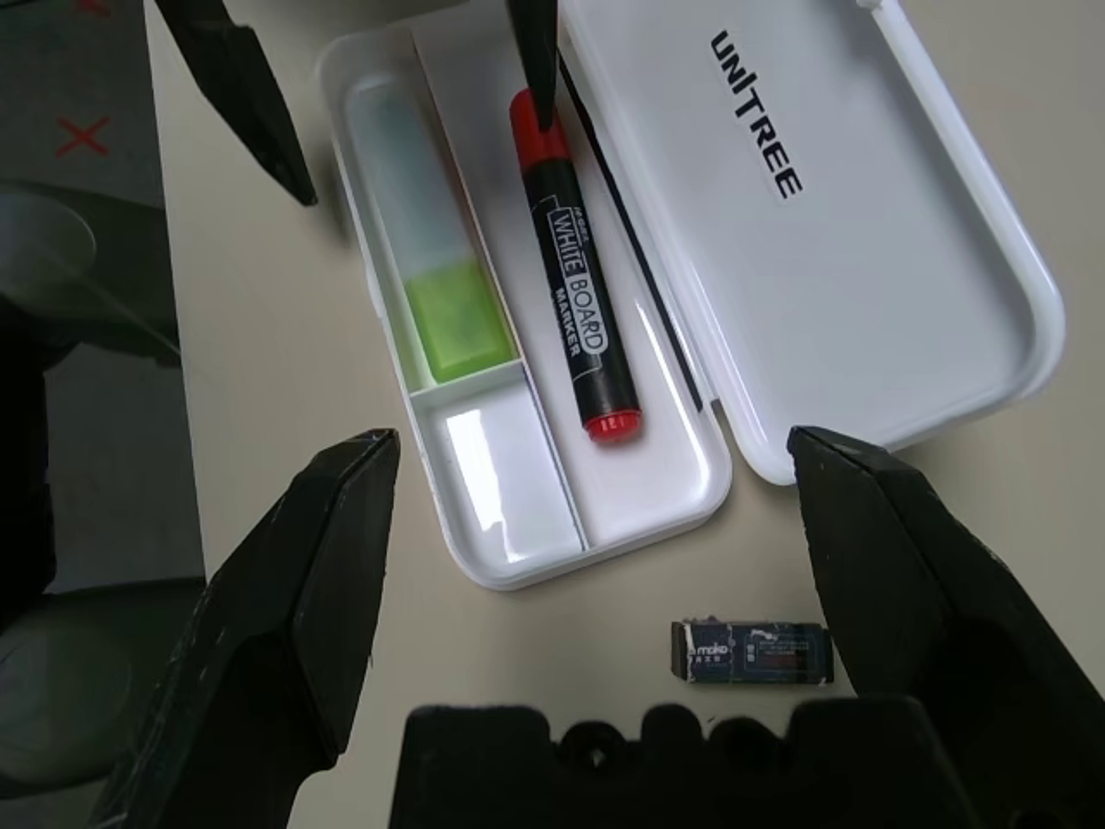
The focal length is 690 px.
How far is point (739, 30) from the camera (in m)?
0.185
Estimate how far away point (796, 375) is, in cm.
18.3
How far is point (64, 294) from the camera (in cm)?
37.1
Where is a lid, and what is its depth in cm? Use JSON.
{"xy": [865, 292], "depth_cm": 16.4}
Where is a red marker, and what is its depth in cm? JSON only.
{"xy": [605, 387], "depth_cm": 20.2}
